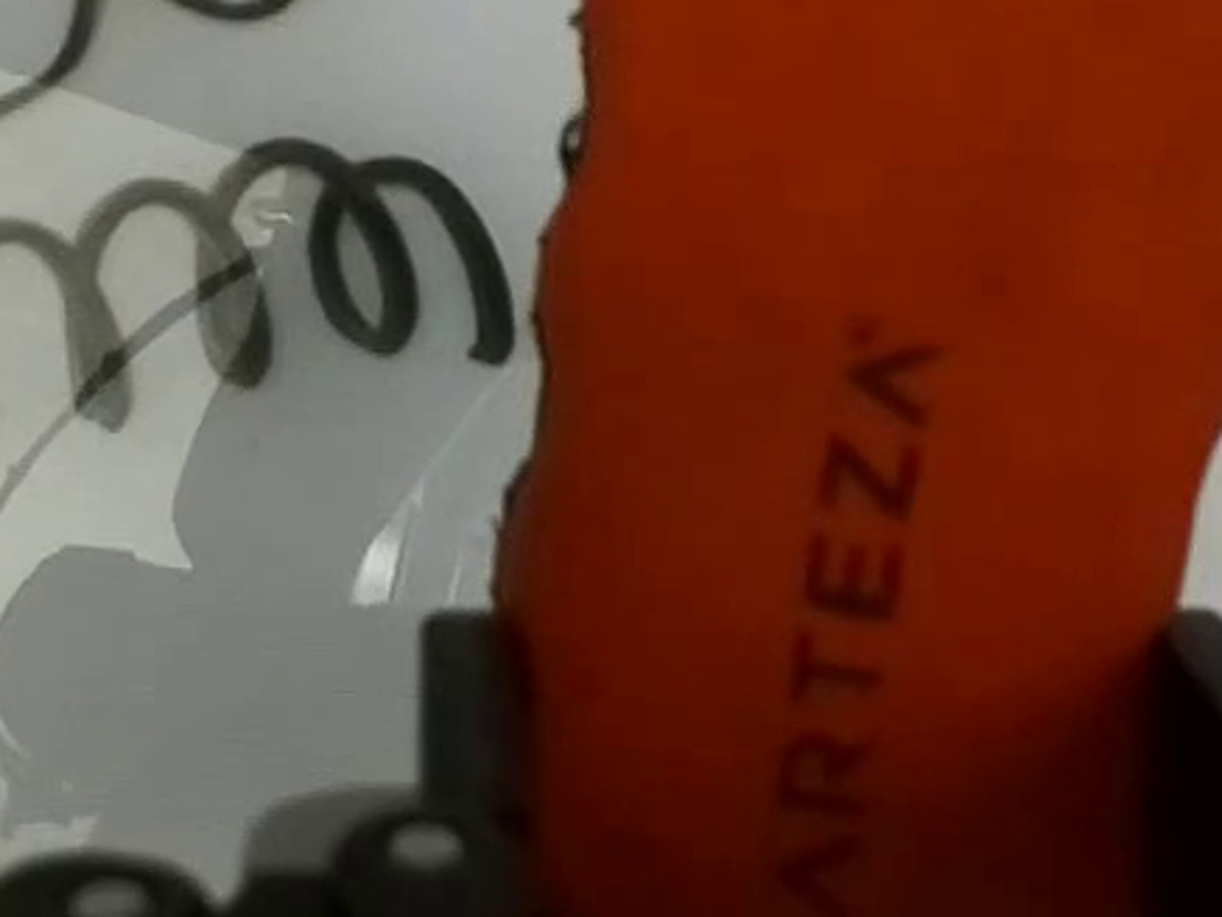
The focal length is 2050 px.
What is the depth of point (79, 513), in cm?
29.3
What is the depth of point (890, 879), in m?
0.16
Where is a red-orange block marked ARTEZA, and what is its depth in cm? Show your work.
Position in the image: (901, 266)
Edges: (521, 480), (1175, 589)
Apparent size = sqrt((1175 - 521)^2 + (589 - 480)^2) = 663 px
Physical size ≈ 5.0 cm
Depth = focal length * physical size / apparent size = 2050 * 5.0 / 663 = 15.5 cm
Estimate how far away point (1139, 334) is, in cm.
15.1
